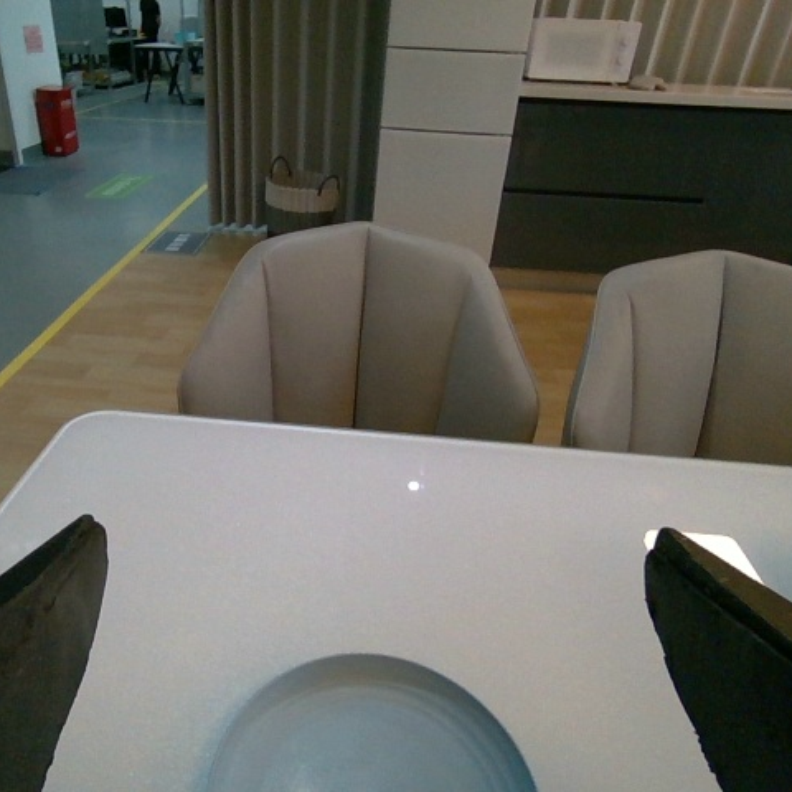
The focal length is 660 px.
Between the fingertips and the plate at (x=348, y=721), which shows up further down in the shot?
the plate at (x=348, y=721)
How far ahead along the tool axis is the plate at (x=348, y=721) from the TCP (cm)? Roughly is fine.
20
